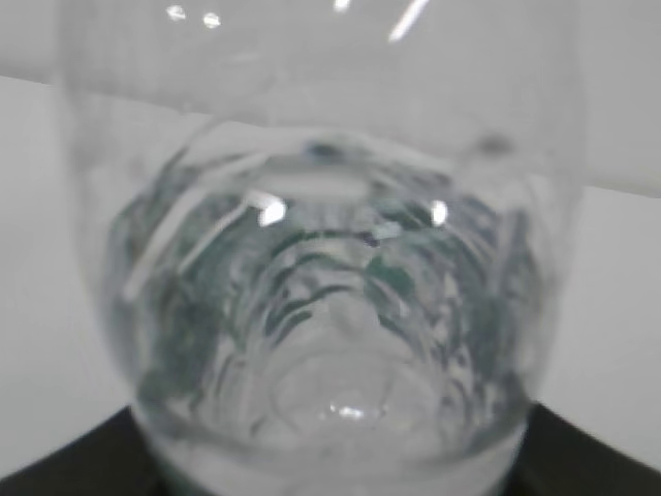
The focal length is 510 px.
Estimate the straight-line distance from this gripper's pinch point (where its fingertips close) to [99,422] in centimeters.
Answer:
16.1

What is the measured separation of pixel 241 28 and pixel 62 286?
0.203 meters

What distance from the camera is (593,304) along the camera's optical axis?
306mm

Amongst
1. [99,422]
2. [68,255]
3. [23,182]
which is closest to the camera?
[99,422]

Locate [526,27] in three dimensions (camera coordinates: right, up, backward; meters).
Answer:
(0.127, 0.132, -0.335)

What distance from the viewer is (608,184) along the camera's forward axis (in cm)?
43.5

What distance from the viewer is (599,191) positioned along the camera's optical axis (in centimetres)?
41.6

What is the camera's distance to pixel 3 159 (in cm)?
41.6

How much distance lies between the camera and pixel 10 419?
22.7 cm

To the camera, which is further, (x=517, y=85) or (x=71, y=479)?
(x=517, y=85)

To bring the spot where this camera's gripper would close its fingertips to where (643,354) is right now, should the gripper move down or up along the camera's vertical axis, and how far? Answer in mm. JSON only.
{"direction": "down", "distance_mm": 42}

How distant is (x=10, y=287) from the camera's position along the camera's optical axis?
0.296m

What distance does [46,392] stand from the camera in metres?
0.239

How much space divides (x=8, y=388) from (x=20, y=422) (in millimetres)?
22

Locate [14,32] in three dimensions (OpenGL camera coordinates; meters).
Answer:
(-0.327, 0.202, -0.524)

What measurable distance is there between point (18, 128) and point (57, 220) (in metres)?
0.168

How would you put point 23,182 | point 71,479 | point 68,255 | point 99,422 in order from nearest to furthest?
point 71,479, point 99,422, point 68,255, point 23,182

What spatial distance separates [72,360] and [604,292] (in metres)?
0.304

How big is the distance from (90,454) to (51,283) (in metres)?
0.269

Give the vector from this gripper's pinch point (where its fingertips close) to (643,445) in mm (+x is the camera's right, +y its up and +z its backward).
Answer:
(141, -72, -108)

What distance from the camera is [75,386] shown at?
243 mm

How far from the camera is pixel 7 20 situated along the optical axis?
517 millimetres

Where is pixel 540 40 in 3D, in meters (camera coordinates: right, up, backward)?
(0.139, 0.126, -0.342)

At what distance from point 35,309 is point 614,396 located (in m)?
0.307

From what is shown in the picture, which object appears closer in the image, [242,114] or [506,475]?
[506,475]

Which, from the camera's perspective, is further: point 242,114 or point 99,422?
point 242,114

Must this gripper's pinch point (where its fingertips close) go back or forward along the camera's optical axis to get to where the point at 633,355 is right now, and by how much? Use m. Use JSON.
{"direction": "forward", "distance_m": 0.152}
